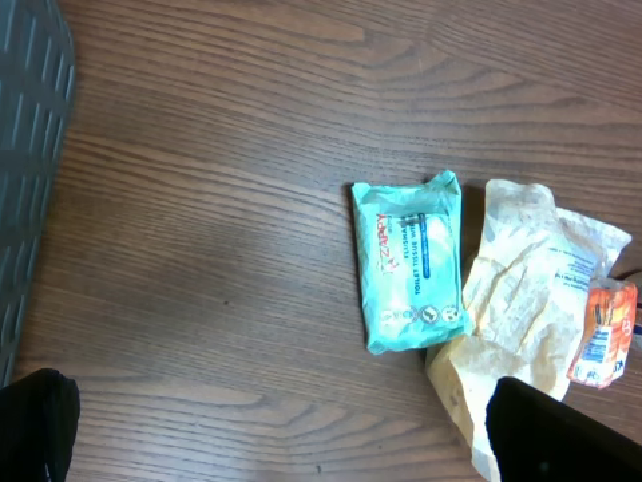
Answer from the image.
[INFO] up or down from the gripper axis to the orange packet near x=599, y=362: down
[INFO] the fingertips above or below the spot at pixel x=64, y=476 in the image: above
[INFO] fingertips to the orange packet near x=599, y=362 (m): 0.319
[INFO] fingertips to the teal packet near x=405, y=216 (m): 0.235
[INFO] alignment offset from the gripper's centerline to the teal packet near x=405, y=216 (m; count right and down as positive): [0.089, 0.046]
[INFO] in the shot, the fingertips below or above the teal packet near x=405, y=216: below
